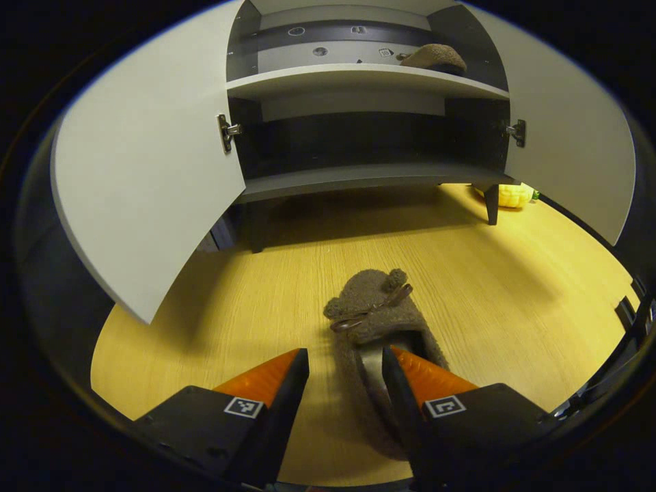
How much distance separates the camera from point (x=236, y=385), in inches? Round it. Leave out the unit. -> 3
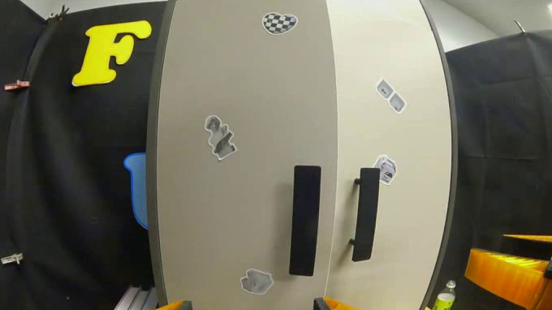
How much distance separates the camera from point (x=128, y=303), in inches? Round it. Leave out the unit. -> 18
